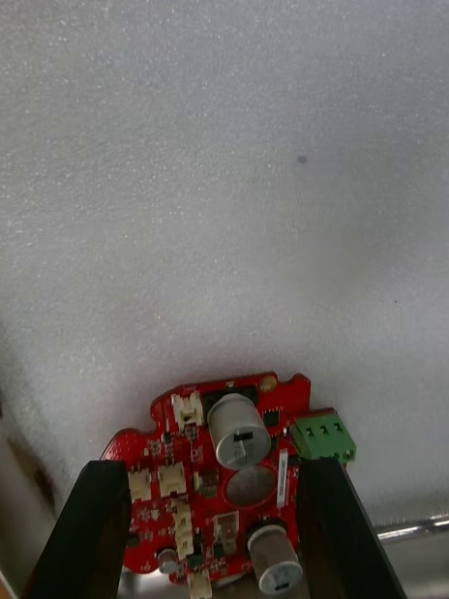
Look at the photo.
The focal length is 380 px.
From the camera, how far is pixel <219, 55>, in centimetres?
9.2 cm
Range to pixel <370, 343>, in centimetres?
12.7 cm
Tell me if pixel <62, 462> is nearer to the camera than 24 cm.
yes
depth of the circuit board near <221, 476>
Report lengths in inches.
5.0 in
